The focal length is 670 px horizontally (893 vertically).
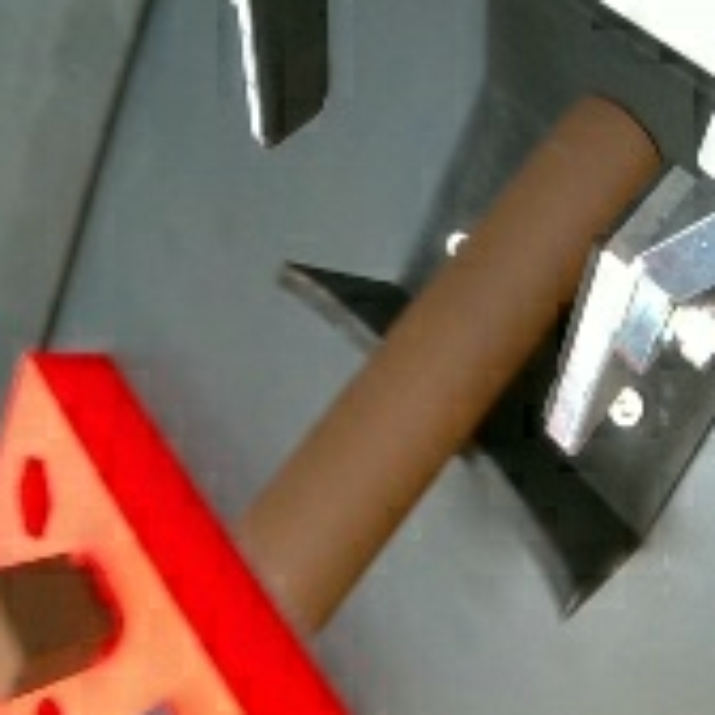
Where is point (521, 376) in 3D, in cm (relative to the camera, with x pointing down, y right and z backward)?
(0.5, 6.0, -24.2)

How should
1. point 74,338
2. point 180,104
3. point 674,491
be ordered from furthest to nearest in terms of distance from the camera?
point 74,338 → point 180,104 → point 674,491

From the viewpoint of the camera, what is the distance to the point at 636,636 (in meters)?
0.225

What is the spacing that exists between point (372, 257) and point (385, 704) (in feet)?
0.477

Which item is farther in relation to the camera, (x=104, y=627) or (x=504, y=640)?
(x=104, y=627)

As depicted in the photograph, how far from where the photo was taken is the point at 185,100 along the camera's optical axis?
14.28 inches

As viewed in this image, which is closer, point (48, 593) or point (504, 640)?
point (504, 640)

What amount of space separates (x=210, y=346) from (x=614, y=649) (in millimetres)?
221

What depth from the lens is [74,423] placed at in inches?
13.45

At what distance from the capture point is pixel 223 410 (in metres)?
0.345

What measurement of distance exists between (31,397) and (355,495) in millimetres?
251

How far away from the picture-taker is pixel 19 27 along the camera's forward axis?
0.370 meters

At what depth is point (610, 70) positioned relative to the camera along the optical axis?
0.205 m

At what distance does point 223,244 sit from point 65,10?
0.137 metres

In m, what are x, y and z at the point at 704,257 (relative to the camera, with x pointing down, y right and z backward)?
(-0.011, 0.051, -0.096)

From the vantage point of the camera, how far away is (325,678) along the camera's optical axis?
304 millimetres

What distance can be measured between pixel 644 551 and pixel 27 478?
0.316 meters

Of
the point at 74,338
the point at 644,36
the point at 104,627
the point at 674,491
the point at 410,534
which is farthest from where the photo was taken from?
the point at 74,338

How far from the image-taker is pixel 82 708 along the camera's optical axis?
32.9 centimetres

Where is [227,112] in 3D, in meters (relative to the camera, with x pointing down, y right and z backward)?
(-0.094, -0.066, -0.344)

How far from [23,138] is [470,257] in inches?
12.02

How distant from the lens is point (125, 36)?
0.378 meters

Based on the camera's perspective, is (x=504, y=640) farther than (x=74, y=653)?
No
